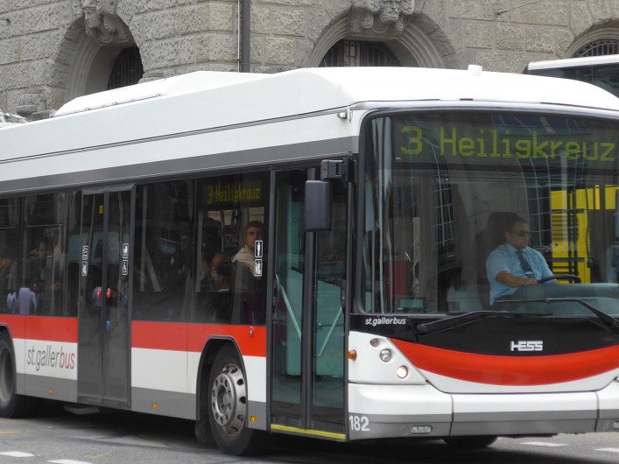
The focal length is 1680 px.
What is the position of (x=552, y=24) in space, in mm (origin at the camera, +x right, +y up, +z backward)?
(4178, 3569, -28966)

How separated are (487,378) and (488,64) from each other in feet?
58.3

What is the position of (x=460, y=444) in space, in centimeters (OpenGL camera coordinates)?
(119, -167, -1326)

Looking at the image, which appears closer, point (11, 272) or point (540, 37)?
point (11, 272)

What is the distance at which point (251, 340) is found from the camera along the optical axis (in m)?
12.1

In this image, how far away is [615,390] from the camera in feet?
37.6

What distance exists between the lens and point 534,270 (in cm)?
1117

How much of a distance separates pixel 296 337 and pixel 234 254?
1.13 m

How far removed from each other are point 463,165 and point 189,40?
15.1m

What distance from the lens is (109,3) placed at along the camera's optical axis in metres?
27.4

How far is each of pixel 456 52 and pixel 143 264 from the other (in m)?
14.9

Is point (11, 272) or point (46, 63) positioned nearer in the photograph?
point (11, 272)

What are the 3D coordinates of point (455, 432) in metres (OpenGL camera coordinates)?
(0.94, -1.30, -10.89)

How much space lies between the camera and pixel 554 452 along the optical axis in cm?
1288

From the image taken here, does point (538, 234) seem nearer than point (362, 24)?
Yes

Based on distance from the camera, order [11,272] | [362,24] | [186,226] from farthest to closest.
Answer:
1. [362,24]
2. [11,272]
3. [186,226]

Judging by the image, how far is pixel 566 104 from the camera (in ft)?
38.2

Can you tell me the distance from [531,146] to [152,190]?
3.74 metres

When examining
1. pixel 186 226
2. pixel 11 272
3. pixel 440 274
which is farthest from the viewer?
pixel 11 272

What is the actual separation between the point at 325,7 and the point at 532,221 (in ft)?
51.5

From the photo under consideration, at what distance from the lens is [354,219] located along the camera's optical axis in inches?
431

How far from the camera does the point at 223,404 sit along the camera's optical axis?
497 inches

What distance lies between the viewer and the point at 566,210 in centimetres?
1137
